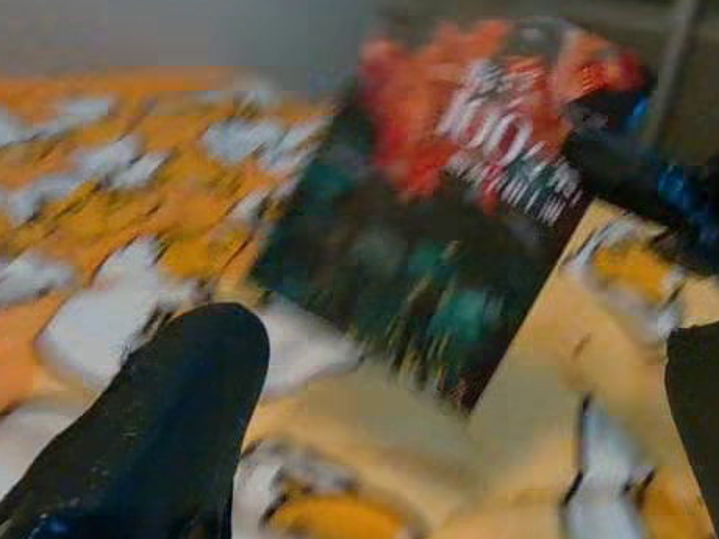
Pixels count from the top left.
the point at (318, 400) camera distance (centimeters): 44.5
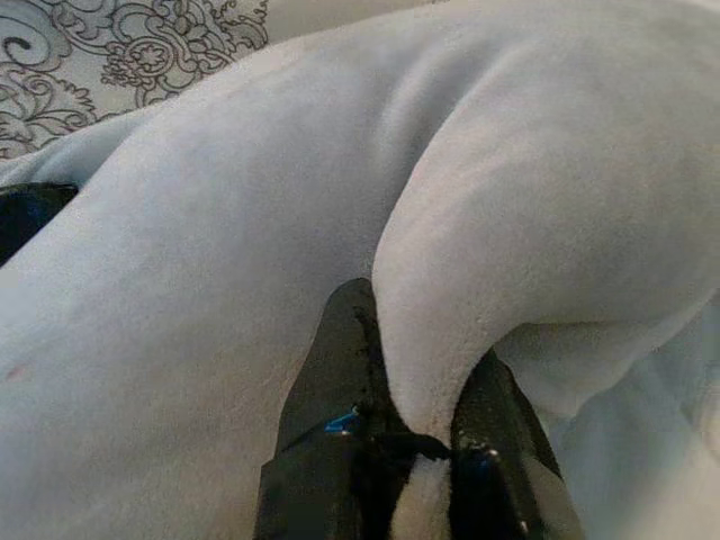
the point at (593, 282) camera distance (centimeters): 7.6
